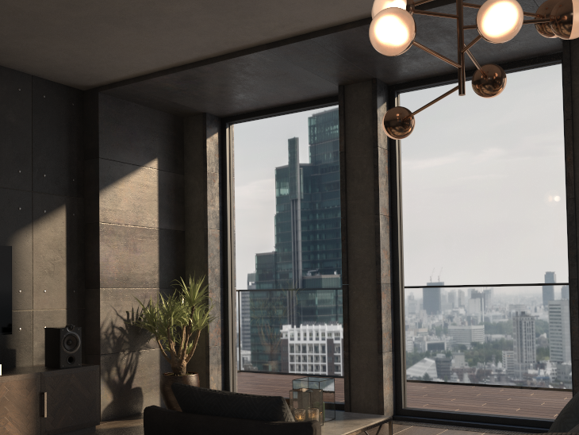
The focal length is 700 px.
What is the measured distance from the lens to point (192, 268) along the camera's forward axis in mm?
7262

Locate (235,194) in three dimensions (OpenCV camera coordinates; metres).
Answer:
(-0.56, -0.24, 7.38)

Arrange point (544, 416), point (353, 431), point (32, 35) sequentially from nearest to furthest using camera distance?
point (353, 431)
point (32, 35)
point (544, 416)

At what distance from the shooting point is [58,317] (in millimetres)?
6095

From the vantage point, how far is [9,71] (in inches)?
232

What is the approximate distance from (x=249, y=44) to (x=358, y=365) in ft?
9.45

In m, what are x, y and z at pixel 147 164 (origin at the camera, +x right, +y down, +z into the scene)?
(-1.41, -0.52, 6.95)

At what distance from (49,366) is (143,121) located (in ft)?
8.55

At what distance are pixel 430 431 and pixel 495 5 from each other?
3682 millimetres

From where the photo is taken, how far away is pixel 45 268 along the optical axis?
6025 mm

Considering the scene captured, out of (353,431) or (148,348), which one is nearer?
(353,431)

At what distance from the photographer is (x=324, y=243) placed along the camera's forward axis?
676cm

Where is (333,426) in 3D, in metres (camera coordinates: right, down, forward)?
(0.27, 1.26, 4.16)

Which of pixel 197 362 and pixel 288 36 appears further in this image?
pixel 197 362

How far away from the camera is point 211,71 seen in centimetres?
600

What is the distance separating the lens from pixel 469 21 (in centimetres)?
505

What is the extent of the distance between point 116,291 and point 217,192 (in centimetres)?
157

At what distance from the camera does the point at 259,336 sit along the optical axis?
23.2 feet

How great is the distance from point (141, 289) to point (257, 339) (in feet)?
4.22

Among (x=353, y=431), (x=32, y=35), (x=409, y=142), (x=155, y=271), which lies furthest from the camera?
(x=155, y=271)

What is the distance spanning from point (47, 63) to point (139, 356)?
2.79 m

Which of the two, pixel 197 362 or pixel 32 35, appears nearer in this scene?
pixel 32 35

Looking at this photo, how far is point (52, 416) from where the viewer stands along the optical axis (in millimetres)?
5321
